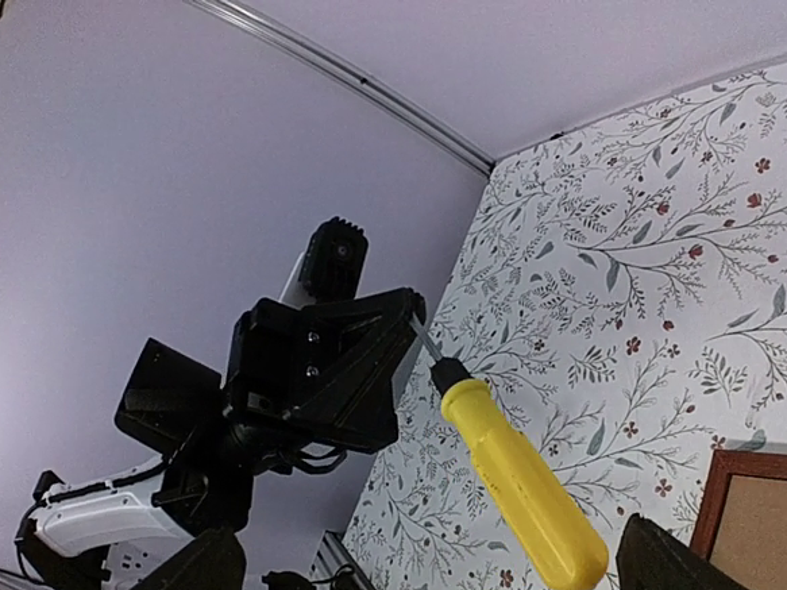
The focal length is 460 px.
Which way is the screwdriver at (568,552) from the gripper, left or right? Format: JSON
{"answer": "right"}
